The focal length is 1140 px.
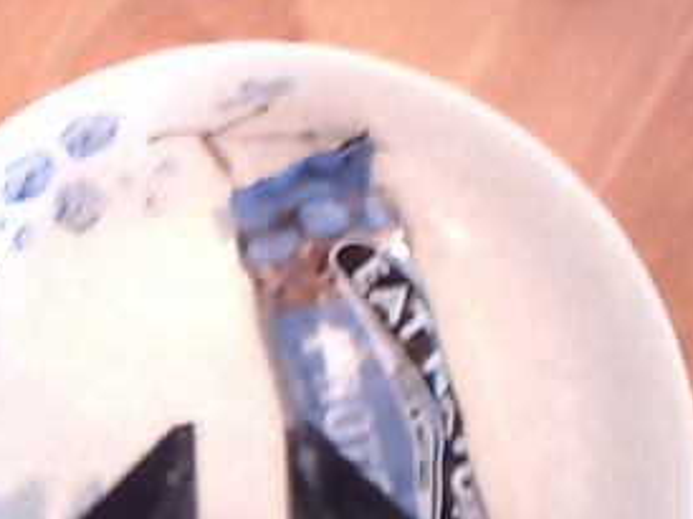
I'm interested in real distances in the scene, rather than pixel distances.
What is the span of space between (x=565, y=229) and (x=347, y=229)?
51mm

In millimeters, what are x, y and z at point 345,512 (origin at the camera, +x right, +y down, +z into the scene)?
(0, 23, 107)

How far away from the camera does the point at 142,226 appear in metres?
0.28

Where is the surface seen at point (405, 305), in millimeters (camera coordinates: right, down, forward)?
(14, 10, 269)

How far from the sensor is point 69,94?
252 mm

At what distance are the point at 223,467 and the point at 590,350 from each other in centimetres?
9.3

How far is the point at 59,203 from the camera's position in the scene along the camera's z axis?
27.0 centimetres

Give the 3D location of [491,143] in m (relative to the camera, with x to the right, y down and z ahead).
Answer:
(0.034, -0.027, 0.273)

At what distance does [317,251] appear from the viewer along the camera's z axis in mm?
269

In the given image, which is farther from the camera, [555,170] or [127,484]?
[555,170]

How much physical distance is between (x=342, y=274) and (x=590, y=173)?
85mm

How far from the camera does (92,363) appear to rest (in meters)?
0.28

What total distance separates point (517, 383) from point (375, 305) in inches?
1.86

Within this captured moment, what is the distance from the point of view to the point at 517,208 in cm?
28.1

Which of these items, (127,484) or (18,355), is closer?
(127,484)

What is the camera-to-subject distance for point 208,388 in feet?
0.92

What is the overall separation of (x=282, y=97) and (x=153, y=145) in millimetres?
33

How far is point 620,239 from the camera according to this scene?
0.894 ft

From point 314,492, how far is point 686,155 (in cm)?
23.4

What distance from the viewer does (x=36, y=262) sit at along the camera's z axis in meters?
0.27
